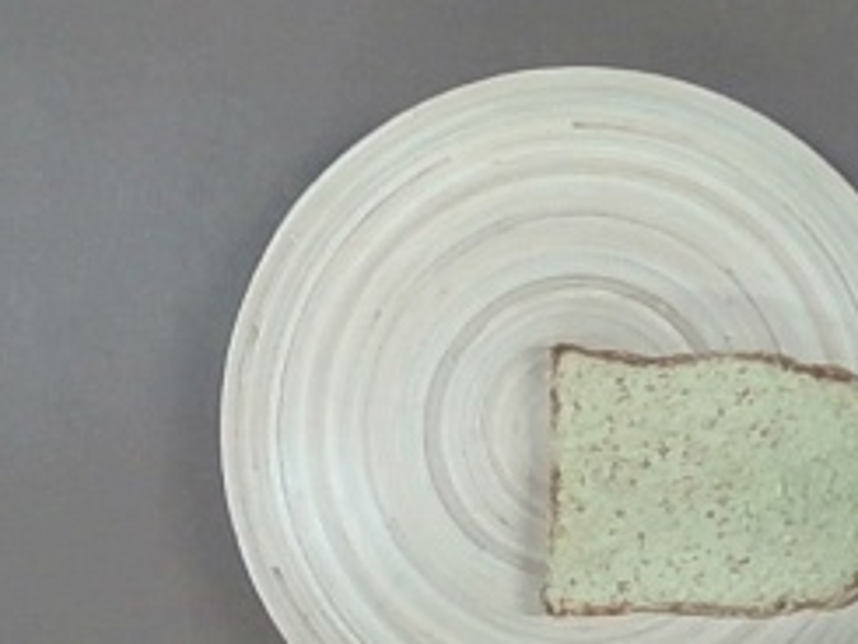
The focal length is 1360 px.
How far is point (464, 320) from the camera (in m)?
0.60
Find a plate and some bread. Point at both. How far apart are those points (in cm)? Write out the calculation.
Plate: pixel (527, 215), depth: about 58.4 cm
Bread: pixel (716, 481), depth: about 57.3 cm
Offset in the image plane: about 13.9 cm
Depth offset = 58.4 - 57.3 = 1.1 cm
Distance = sqrt(offset in the image plane^2 + depth offset^2) = sqrt(13.9^2 + 1.1^2) = 13.9 cm
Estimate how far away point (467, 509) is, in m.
0.60
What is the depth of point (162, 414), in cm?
61.6
